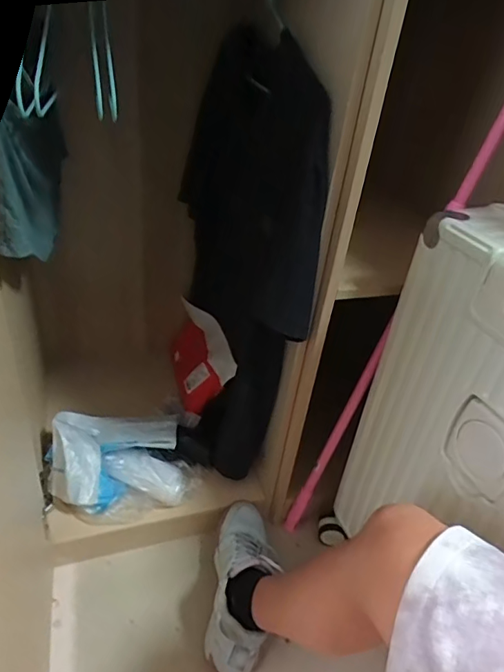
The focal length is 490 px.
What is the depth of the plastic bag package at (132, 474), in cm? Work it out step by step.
Edge pixels: (48, 473), (200, 473)
Physical span: about 29.7 cm
Span in the image = 200 - 48 = 152 px
Depth = focal length * physical span / span in the image = 490 * 29.7 / 152 = 95.7 cm
